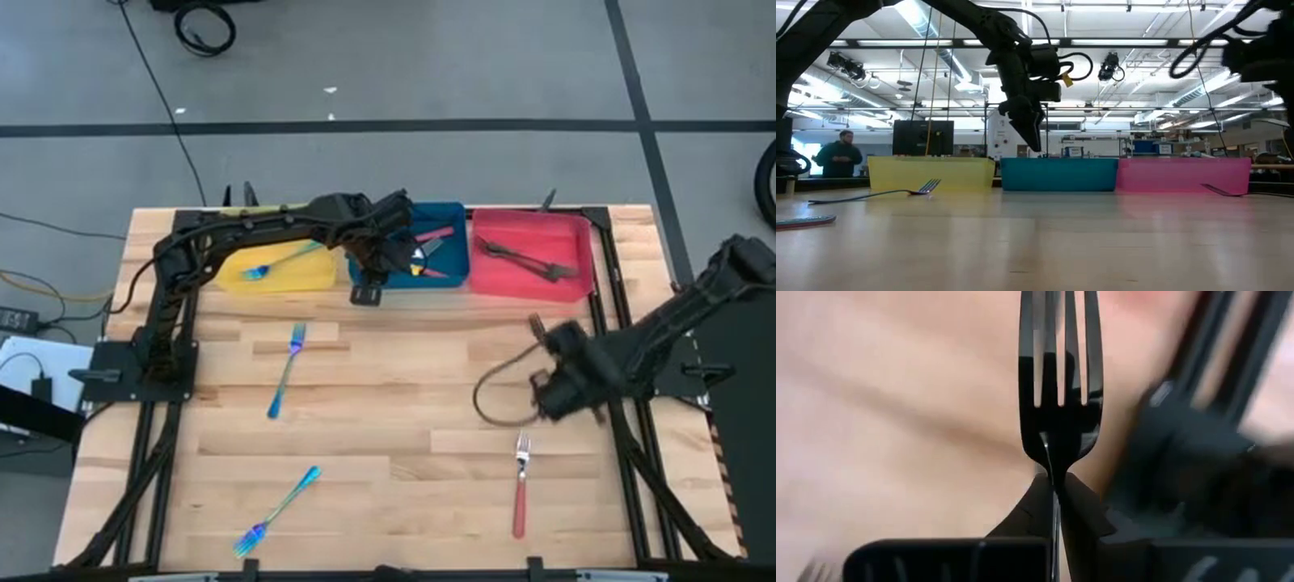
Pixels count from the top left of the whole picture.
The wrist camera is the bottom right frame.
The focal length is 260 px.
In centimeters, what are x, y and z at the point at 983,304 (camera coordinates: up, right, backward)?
(8.8, -3.3, -17.0)

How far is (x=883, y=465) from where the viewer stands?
6.61 inches

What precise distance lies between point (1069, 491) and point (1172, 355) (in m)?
0.167

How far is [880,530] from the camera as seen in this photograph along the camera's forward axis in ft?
0.564

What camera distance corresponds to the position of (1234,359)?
20.0cm

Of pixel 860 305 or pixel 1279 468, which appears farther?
pixel 860 305

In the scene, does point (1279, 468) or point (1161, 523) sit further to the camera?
point (1161, 523)

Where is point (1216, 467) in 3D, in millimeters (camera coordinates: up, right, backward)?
(-16, 101, -144)

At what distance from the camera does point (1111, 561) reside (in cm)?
5.5

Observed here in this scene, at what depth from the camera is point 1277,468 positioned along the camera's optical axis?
0.112 meters

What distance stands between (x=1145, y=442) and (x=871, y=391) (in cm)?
18.6

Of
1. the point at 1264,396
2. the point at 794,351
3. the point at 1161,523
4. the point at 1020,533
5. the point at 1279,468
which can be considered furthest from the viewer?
the point at 1264,396

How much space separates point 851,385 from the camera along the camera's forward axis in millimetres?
160

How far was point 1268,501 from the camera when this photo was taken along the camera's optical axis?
0.356ft

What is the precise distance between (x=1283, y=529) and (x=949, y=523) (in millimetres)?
174

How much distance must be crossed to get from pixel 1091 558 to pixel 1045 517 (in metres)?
0.016

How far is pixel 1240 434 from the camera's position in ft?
0.666

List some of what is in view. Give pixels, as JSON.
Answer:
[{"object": "black fork", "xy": [1056, 426]}]
